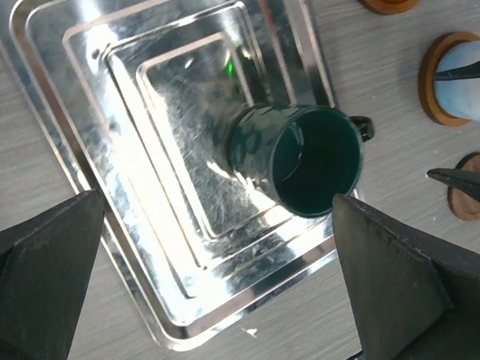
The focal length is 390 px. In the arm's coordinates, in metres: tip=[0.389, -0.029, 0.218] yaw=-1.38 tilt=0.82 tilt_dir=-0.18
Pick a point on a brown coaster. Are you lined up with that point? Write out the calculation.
Brown coaster: at (453, 39)
Where the gripper would land, going straight down: (133, 145)
Offset right in the picture ≈ 0.357 m
Offset up in the picture ≈ 0.108 m
Picture right, in the arm's axes = (cos(yaw), sin(yaw)) = (cos(-1.38), sin(-1.38)) = (0.190, -0.982)
Picture up, in the arm's axes = (-sin(yaw), cos(yaw)) = (0.982, 0.190)
Move = offset right × picture right + offset up × picture up = 0.357 × (0.190, -0.982) + 0.108 × (0.982, 0.190) = (0.174, -0.330) m
New position = tip + move = (0.389, -0.029) + (0.174, -0.330) = (0.563, -0.359) m
Distance to move = √(0.174² + (-0.330)²) = 0.373 m
Lined up (within 0.02 m)? 0.373 ≥ 0.02, so no
